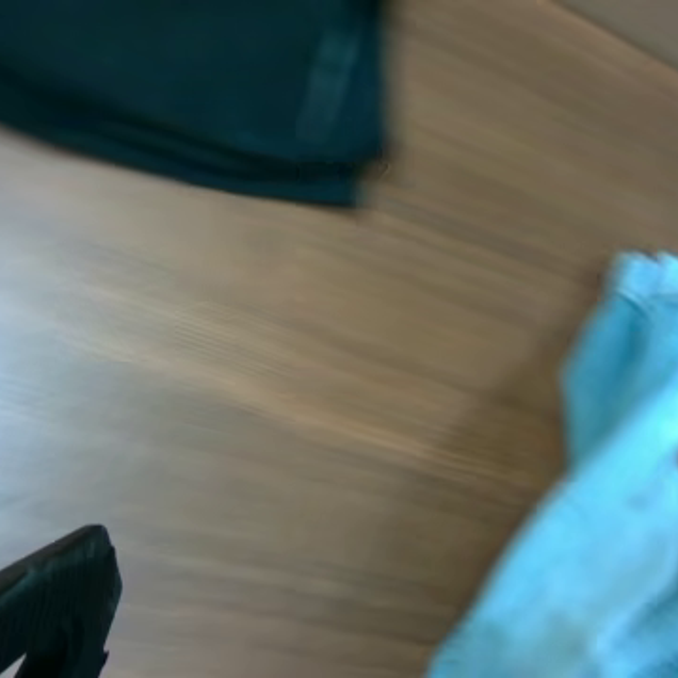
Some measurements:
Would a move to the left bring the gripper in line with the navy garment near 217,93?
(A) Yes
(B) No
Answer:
(A) Yes
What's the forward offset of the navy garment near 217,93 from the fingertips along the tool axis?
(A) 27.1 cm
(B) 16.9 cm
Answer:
(A) 27.1 cm
